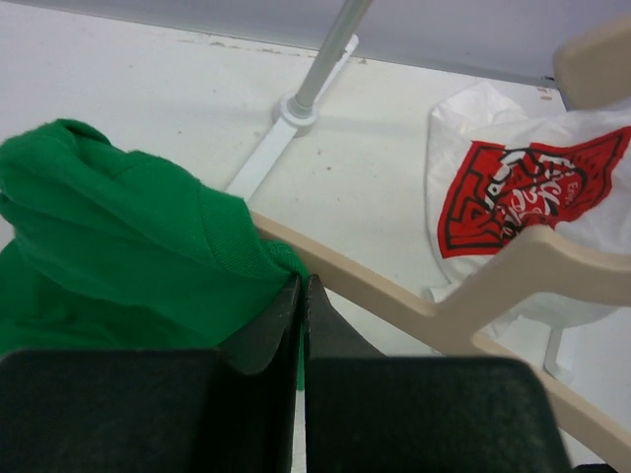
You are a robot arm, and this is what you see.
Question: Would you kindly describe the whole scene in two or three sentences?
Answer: A beige frame stands over a white surface, with green fabric draped over one of its bars on the left and a white cloth-like item with a red printed patch on the right. The dark fingers of a gripper reach in from the bottom and meet at the edge of the green fabric. A light-colored pole with white base pieces stands behind the frame.

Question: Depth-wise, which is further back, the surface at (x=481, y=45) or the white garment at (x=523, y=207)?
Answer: The surface at (x=481, y=45).

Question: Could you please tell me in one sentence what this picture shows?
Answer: A dark gripper is at a piece of green fabric draped over a beige bar, with a white item bearing a red print hanging to the right.

